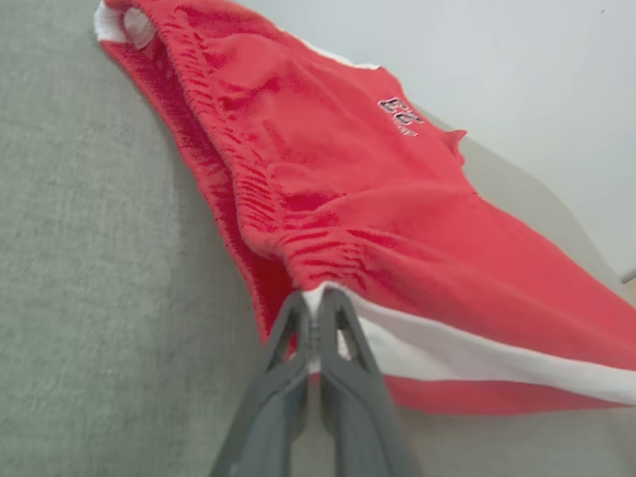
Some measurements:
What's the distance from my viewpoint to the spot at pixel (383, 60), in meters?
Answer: 0.634 meters
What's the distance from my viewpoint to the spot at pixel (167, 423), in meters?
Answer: 0.127 meters
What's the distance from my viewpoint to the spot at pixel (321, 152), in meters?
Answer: 0.236 meters
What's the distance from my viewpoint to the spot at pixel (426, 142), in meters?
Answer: 0.332 meters
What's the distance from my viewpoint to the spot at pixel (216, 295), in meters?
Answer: 0.164 meters
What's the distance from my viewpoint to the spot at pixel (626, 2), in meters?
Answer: 0.667 meters
